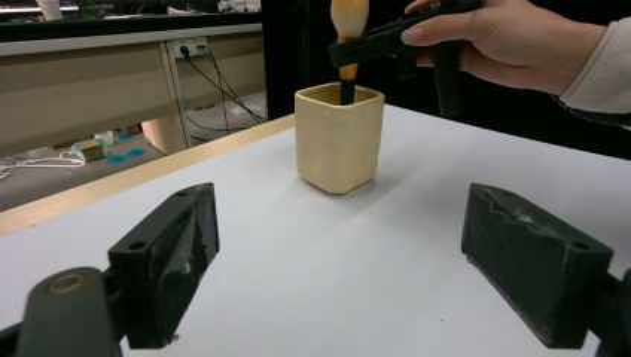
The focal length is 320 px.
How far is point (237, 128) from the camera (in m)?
2.001
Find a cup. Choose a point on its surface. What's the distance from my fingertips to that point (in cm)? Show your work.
Where the fingertips would meet: pixel (342, 199), depth: about 11.4 cm
Cup: pixel (338, 130), depth: about 33.7 cm
Ahead = object depth - fingertip depth = 33.7 - 11.4 = 22.3 cm
Right of the fingertips: about 1.4 cm
Down from the fingertips: about -5.8 cm
Straight-line distance = sqrt(ahead^2 + right^2 + down^2) = sqrt(22.3^2 + 1.4^2 + (-5.8)^2) = 23.1 cm
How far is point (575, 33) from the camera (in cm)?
25.7
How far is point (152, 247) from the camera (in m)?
0.064
